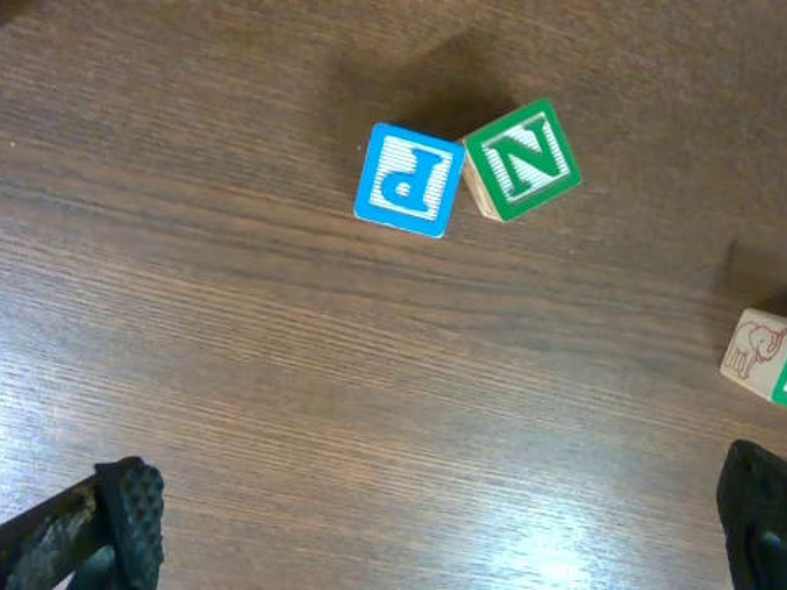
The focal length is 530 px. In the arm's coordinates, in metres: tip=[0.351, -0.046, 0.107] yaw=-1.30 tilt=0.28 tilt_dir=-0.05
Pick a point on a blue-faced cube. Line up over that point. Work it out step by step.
Blue-faced cube: pixel (413, 163)
Where the gripper would land: (394, 326)
Error right in the picture ≈ 0.005 m
Error up in the picture ≈ 0.060 m
Picture right, in the arm's axes = (cos(yaw), sin(yaw)) = (cos(-1.30), sin(-1.30)) = (0.267, -0.964)
Picture up, in the arm's axes = (-sin(yaw), cos(yaw)) = (0.964, 0.267)
Move = error right * picture right + error up * picture up = 0.005 * (0.267, -0.964) + 0.060 * (0.964, 0.267) = (0.059, 0.011) m
Goal = tip + move = (0.351, -0.046) + (0.059, 0.011) = (0.410, -0.035) m
Distance to move = sqrt(0.059^2 + 0.011^2) = 0.060 m
Lined up already (within 0.02 m)? 0.060 >= 0.02, so no
